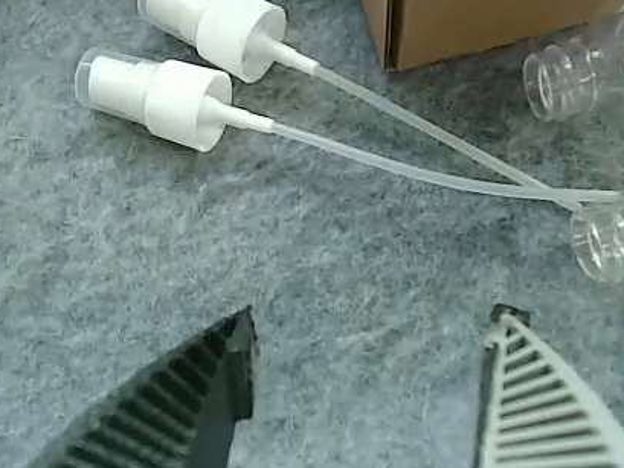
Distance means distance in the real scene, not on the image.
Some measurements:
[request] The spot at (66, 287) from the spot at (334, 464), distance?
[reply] The spot at (334, 464) lies at a distance from the spot at (66, 287) of about 8.7 centimetres.
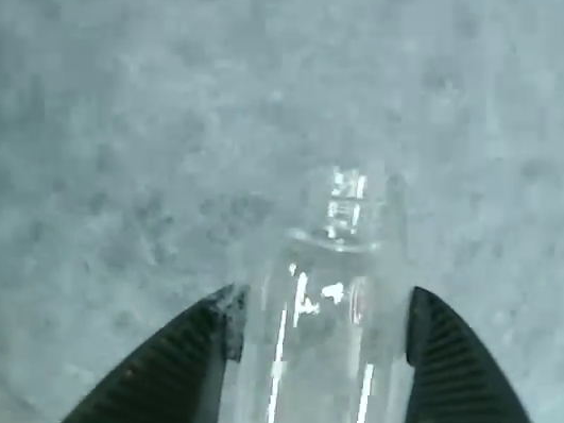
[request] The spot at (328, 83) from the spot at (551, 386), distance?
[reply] The spot at (551, 386) lies at a distance from the spot at (328, 83) of about 12.8 centimetres.
